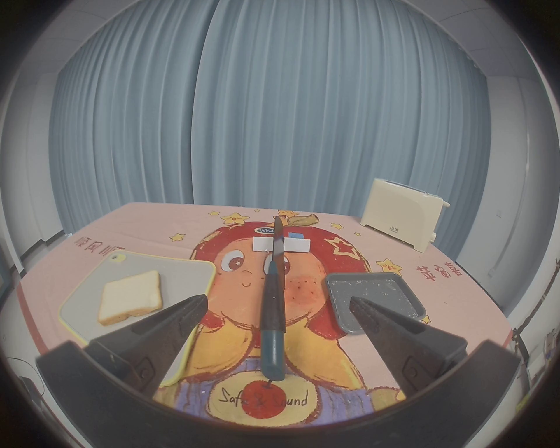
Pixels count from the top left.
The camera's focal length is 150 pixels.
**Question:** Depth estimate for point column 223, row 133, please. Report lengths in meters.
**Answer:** 0.808

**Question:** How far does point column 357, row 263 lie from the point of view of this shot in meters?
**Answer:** 0.292

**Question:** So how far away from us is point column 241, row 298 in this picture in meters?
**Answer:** 0.198

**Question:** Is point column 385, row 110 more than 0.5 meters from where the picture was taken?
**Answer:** Yep

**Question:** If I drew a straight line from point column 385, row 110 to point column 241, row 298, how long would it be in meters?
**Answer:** 1.264

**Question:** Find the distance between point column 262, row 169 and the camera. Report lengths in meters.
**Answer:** 0.929

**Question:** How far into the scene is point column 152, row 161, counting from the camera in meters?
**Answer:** 0.864

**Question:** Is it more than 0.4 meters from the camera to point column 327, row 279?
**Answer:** Nope

